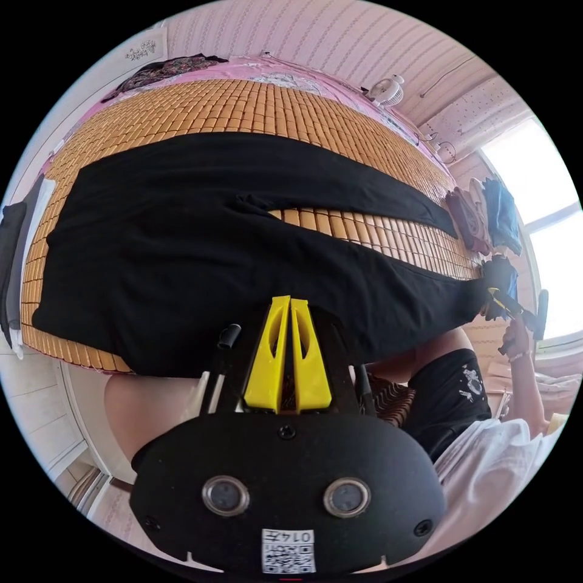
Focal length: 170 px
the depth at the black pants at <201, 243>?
16.9 cm, roughly.
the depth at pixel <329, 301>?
20.8 cm, roughly.
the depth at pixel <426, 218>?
35.9 cm, roughly.
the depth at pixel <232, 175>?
19.5 cm, roughly.
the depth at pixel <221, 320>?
16.6 cm, roughly.
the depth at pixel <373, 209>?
28.0 cm, roughly.
